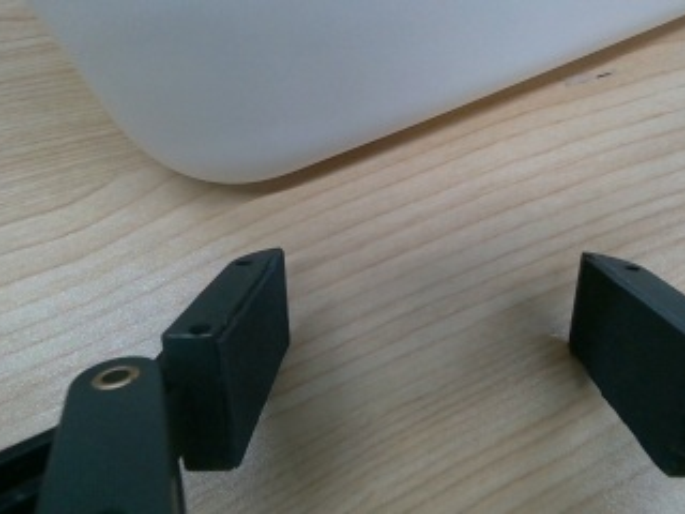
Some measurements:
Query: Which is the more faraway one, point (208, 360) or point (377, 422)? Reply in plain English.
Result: When point (208, 360) and point (377, 422) are compared by camera distance, the farther is point (377, 422).
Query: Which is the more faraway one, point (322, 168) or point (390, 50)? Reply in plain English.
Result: When point (322, 168) and point (390, 50) are compared by camera distance, the farther is point (322, 168).
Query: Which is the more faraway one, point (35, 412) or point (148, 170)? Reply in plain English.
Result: When point (35, 412) and point (148, 170) are compared by camera distance, the farther is point (148, 170).
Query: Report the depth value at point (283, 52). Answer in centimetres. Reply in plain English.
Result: The camera sees point (283, 52) at a depth of 9.3 centimetres.
